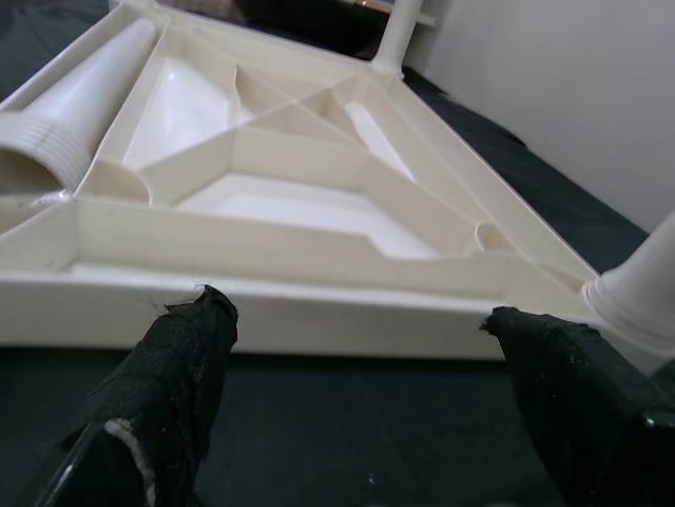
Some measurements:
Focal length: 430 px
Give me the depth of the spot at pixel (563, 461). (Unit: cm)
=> ~7.4 cm.
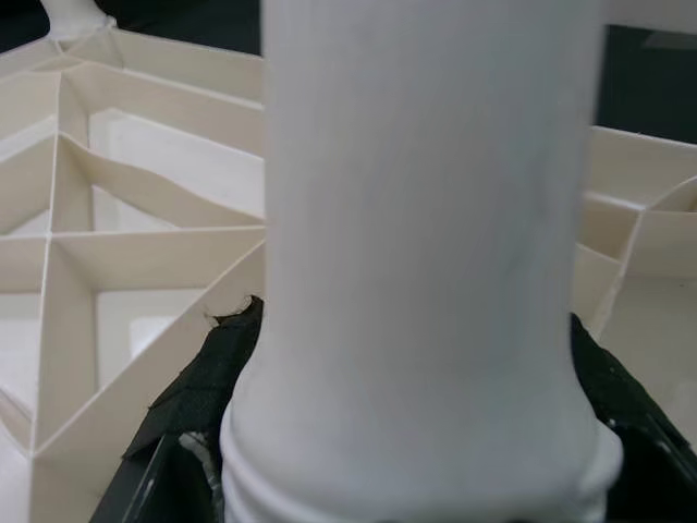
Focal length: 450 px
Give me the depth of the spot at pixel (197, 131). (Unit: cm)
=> ~29.5 cm.
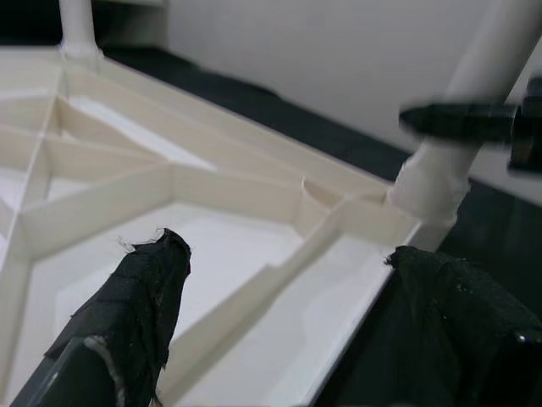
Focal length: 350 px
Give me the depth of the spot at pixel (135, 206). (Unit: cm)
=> ~24.3 cm.
